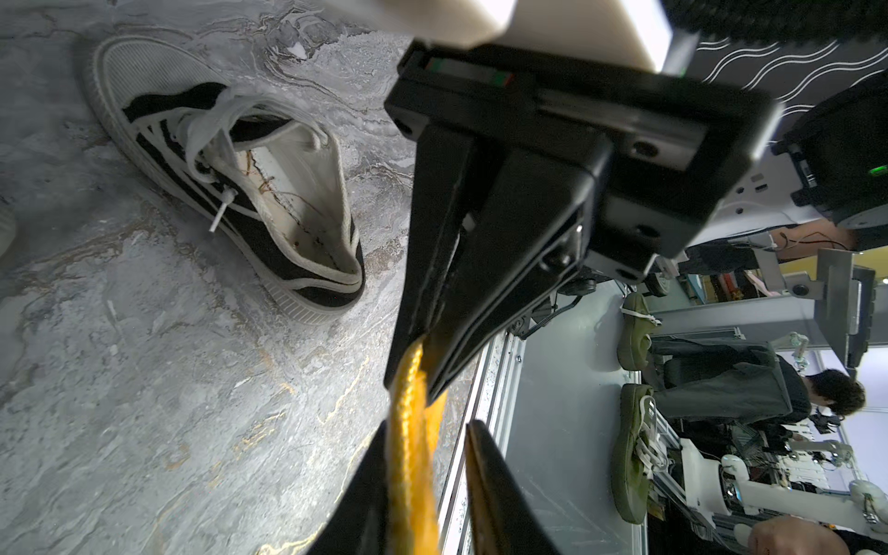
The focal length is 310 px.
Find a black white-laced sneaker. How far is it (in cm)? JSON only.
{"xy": [189, 143], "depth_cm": 16.7}
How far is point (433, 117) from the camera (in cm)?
10.3
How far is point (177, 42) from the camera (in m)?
0.263
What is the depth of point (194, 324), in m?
0.229
